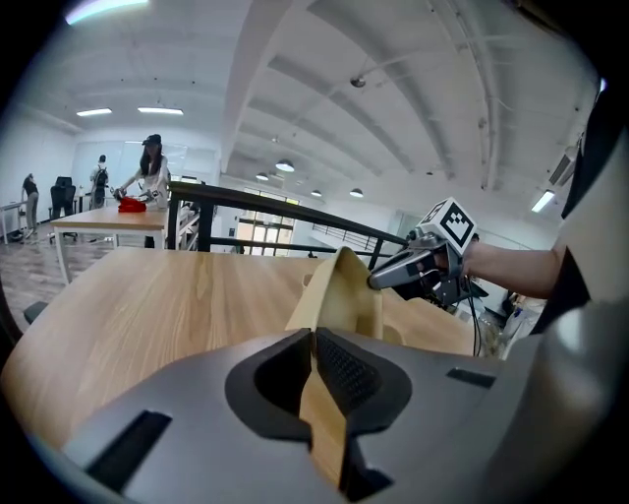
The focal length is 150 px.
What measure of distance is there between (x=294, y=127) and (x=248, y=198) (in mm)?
4564

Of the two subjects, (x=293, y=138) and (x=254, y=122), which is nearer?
(x=254, y=122)

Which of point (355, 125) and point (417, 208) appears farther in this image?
point (417, 208)

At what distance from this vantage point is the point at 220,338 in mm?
214

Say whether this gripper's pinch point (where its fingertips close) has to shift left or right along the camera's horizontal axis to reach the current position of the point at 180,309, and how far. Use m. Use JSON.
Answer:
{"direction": "left", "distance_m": 0.280}

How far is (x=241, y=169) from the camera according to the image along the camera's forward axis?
5900mm

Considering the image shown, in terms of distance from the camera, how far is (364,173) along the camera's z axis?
5.855 metres

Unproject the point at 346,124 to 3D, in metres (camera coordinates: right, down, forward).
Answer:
(0.884, -3.513, 3.252)

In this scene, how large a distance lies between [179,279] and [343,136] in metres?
5.228

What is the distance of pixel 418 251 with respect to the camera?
0.211 m

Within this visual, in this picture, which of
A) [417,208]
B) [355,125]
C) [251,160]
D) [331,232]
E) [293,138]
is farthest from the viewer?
[331,232]

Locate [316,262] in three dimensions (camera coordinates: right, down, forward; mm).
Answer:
(16, 47, 788)

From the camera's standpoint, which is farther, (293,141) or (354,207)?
(354,207)

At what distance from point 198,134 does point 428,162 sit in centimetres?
719.3

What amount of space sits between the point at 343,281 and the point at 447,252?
158mm

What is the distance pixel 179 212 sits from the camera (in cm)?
52.4

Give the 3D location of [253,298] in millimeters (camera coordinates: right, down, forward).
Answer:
(-153, 114, 351)

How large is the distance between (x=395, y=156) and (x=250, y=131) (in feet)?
15.923

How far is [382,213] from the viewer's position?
19.575 ft

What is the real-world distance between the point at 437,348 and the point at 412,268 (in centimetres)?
31.2

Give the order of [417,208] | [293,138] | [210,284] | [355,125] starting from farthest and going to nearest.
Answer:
1. [417,208]
2. [293,138]
3. [355,125]
4. [210,284]

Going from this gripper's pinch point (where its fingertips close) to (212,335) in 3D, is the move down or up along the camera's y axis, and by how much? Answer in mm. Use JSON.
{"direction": "down", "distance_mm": 90}

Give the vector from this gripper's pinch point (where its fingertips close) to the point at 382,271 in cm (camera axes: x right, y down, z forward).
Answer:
(9.7, -2.6, 10.5)

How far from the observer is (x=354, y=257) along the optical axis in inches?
8.10

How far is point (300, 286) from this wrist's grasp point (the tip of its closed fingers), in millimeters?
378

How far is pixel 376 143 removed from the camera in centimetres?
372.1

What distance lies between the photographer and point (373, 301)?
196mm
